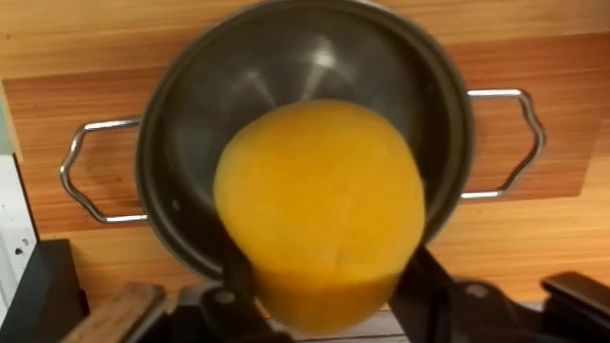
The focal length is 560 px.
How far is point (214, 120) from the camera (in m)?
0.187
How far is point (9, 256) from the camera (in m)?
0.224
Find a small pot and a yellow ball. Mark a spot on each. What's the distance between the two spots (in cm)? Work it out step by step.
Small pot: pixel (304, 48), depth ≈ 17.3 cm
Yellow ball: pixel (317, 179), depth ≈ 14.3 cm
Offset across the image ≈ 4.2 cm
Depth offset = 17.3 - 14.3 = 3.0 cm
Straight-line distance = sqrt(offset across the image^2 + depth offset^2) = sqrt(4.2^2 + 3.0^2) = 5.2 cm
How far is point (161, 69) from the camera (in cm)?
18.2
